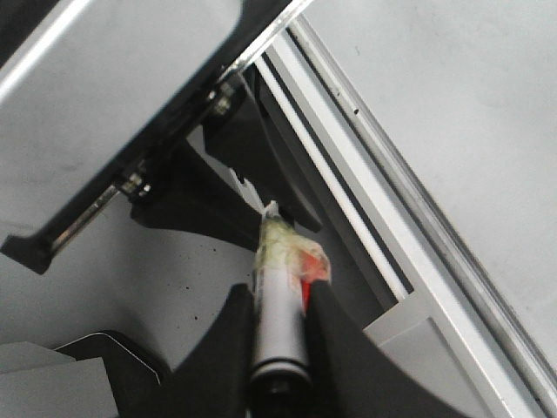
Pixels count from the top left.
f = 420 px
- Check whether the distance from the camera to pixel <19, 34> is below 20 cm. True or false?
- true
- closest to cam between pixel <409, 120> and pixel <4, 211>?
- pixel <4, 211>
- Find the distance between pixel <99, 328> and pixel <462, 313>. No need to be exact.
- about 91 cm
- How far away does pixel <146, 306> sit from the point where this was shot? No need to be exact.
- about 103 cm
- checking depth order, pixel <99, 328> or pixel <301, 320> nearer the camera?
- pixel <301, 320>
